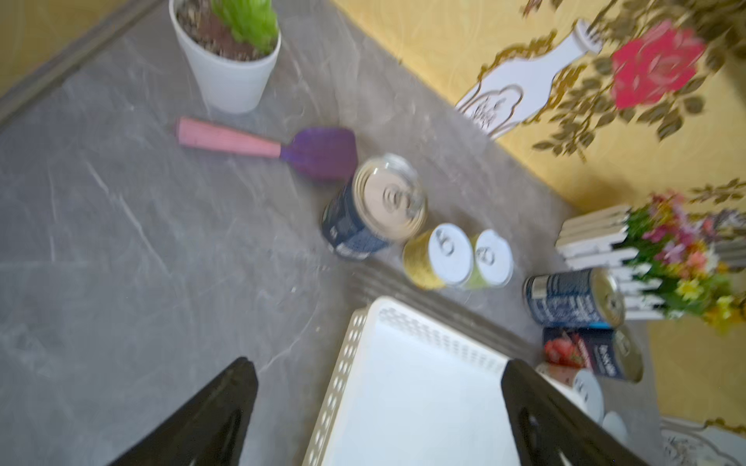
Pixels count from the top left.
Compute the x-y correction (gripper frame, no approach) needed to point the gripper at the pink handle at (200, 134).
a) right by 0.18 m, then down by 0.05 m b) left by 0.18 m, then up by 0.05 m c) left by 0.18 m, then down by 0.05 m d) right by 0.18 m, then up by 0.05 m
Answer: b) left by 0.18 m, then up by 0.05 m
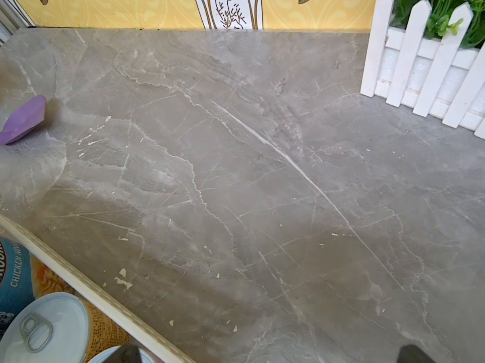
Compute the x-y correction (gripper frame, no approach) needed to point the gripper at the white picket flower box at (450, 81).
a) right by 0.20 m, then up by 0.07 m b) left by 0.20 m, then down by 0.07 m c) left by 0.20 m, then up by 0.07 m d) right by 0.20 m, then down by 0.07 m
Answer: a) right by 0.20 m, then up by 0.07 m
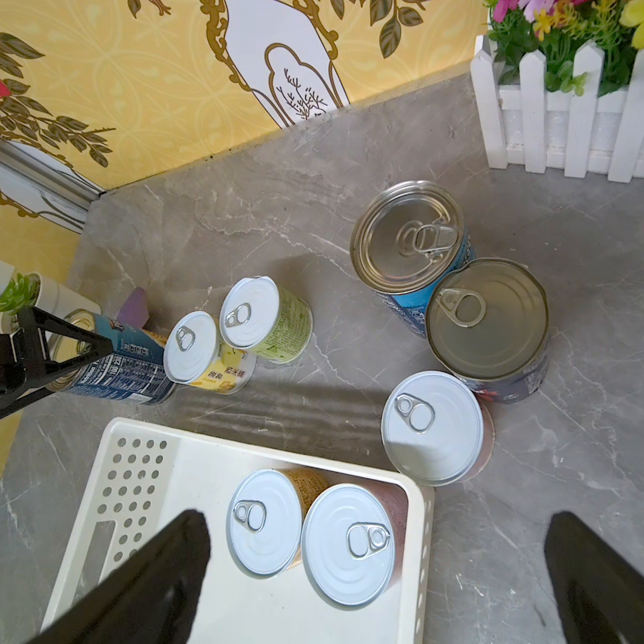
Compute the x-y correction (gripper frame, no approach) needed to point the gripper at the white fence.
a) right by 0.19 m, then up by 0.08 m b) right by 0.19 m, then down by 0.08 m c) left by 0.19 m, then down by 0.08 m d) left by 0.19 m, then up by 0.08 m
Answer: a) right by 0.19 m, then up by 0.08 m
